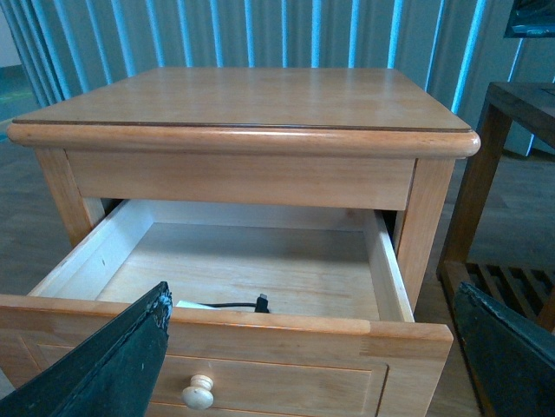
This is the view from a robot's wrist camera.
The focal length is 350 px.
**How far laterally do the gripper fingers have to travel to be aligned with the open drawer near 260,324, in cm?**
2.1 cm left.

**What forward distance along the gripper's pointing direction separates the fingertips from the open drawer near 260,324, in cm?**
9.5 cm.

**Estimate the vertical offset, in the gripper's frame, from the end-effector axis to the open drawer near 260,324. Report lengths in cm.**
12.0 cm down.

